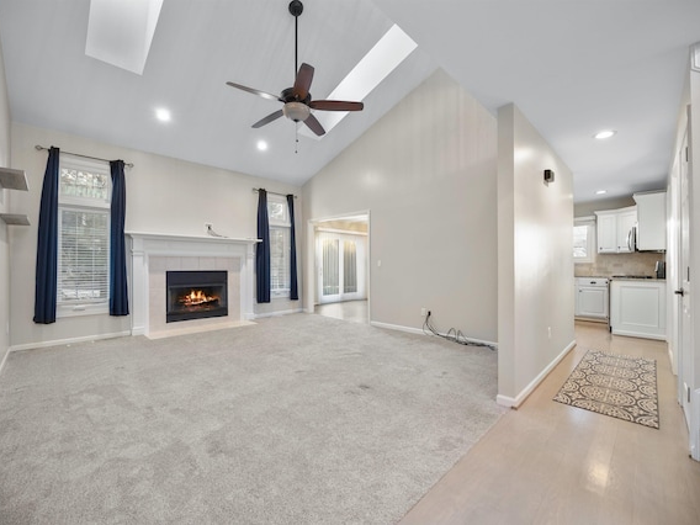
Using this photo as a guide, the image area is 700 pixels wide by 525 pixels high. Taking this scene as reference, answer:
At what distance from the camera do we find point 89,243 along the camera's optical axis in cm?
458

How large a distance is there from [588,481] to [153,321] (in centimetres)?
563

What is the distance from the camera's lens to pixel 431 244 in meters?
4.96

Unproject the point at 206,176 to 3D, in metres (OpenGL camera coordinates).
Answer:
(-2.68, 1.59, -5.78)

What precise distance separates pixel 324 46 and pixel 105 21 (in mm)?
2440

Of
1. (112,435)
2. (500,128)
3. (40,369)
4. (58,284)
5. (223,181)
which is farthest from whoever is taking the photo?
(223,181)

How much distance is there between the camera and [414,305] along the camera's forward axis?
5.20 metres

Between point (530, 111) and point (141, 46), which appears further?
point (141, 46)

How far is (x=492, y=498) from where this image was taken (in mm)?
1560

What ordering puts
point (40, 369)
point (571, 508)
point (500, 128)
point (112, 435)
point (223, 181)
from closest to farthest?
point (571, 508)
point (112, 435)
point (500, 128)
point (40, 369)
point (223, 181)

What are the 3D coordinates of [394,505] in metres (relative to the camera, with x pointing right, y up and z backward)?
(0.21, -1.14, -1.48)

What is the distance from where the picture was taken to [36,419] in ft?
7.25

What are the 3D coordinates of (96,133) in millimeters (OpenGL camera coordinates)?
(-3698, 1877, -4487)

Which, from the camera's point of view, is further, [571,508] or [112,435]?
[112,435]

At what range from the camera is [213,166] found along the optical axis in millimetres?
5864

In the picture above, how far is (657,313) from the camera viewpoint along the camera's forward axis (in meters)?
4.75

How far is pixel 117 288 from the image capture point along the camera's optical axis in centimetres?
462

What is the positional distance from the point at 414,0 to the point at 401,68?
3497 mm

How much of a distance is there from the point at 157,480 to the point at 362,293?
858cm

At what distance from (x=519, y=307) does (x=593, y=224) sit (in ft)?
16.7

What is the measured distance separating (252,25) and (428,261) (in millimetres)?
3866

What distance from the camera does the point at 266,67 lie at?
4.11 m
